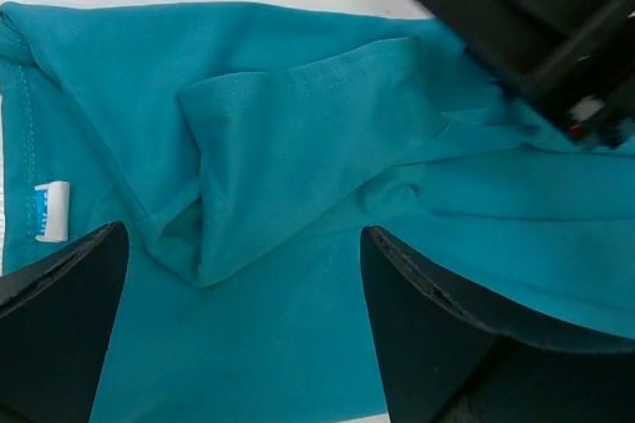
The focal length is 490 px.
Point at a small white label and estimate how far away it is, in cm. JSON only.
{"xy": [50, 212], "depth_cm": 21.4}
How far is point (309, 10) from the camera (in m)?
0.277
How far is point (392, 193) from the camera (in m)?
0.261
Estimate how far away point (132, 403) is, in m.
0.213
